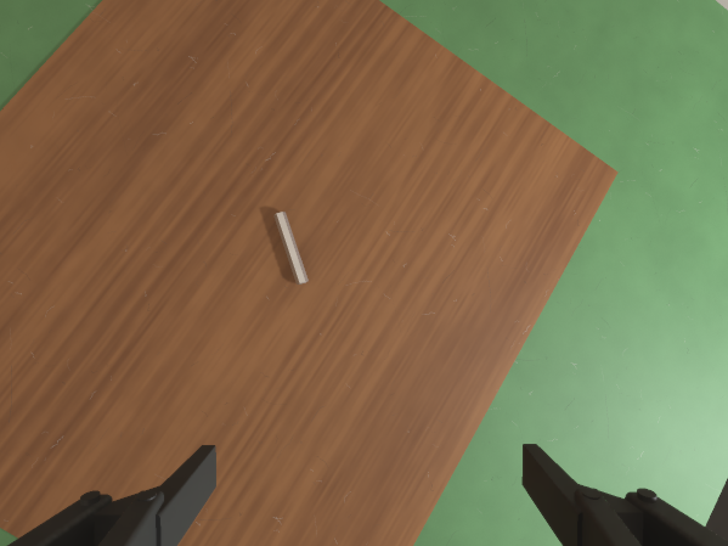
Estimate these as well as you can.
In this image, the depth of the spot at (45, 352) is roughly 250 mm.
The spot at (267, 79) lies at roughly 286 mm from the camera.
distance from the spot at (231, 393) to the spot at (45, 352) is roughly 109 mm
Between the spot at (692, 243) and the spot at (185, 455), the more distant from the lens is the spot at (692, 243).
